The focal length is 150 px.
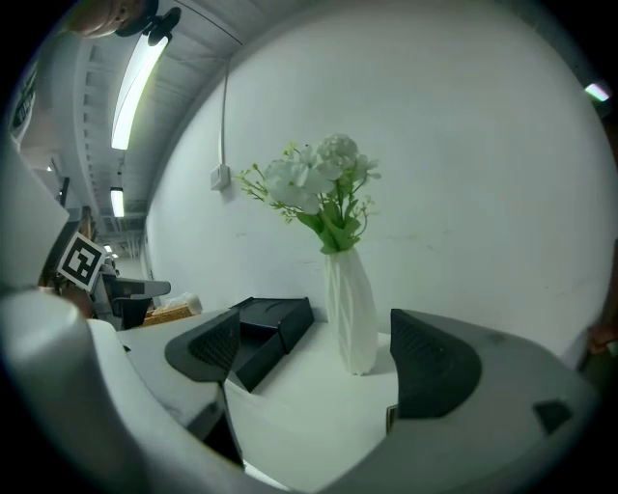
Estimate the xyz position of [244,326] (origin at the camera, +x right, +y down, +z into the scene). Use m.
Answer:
(-0.177, 0.222, 0.341)

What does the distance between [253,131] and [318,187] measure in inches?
21.99

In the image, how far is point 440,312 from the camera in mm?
257

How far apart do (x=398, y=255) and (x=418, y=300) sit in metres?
0.121

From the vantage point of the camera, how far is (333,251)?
187mm

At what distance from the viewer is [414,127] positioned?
24.1cm

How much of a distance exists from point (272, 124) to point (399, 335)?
0.604 metres

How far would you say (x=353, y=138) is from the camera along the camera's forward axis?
12.15 inches

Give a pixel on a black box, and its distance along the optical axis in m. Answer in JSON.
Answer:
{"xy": [262, 323], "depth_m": 0.317}

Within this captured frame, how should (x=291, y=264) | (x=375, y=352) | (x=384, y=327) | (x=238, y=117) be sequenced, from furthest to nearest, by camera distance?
(x=238, y=117) → (x=291, y=264) → (x=384, y=327) → (x=375, y=352)

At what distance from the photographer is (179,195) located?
85.9 cm

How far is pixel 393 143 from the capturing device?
27.0 cm

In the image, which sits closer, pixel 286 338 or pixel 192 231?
pixel 286 338

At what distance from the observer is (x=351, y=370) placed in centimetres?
18.8

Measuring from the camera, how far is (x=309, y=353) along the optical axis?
27.2 centimetres

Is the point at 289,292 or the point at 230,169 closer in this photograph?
the point at 289,292

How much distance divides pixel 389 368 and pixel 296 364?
0.176 m

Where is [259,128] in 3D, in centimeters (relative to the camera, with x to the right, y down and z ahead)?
(-19.0, -42.5, 44.0)
